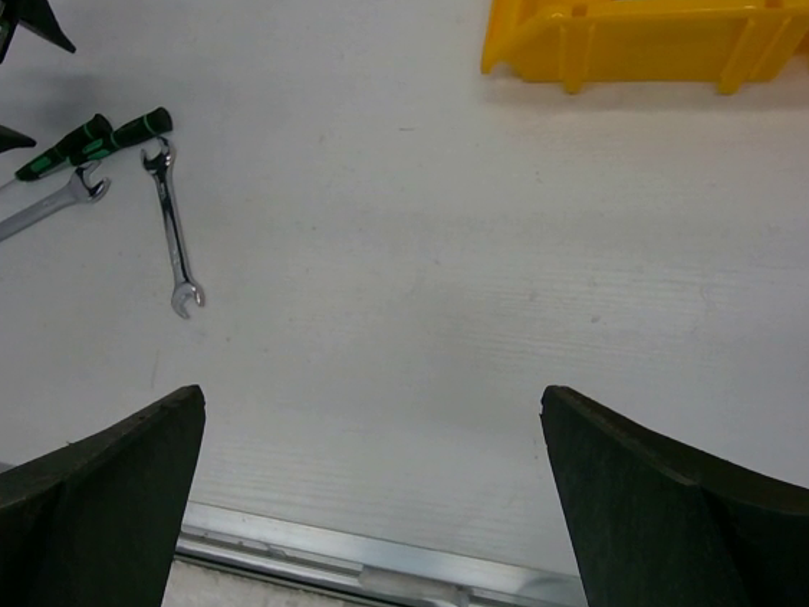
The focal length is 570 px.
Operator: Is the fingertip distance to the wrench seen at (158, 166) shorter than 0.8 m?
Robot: yep
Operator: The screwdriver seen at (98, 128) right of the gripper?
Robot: nope
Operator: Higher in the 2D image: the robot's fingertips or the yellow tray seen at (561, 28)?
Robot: the yellow tray seen at (561, 28)
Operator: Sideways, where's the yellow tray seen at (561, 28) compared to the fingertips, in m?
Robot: 0.101 right
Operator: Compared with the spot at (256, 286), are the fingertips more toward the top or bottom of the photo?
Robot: bottom
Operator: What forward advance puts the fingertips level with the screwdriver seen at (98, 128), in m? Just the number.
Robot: 0.332
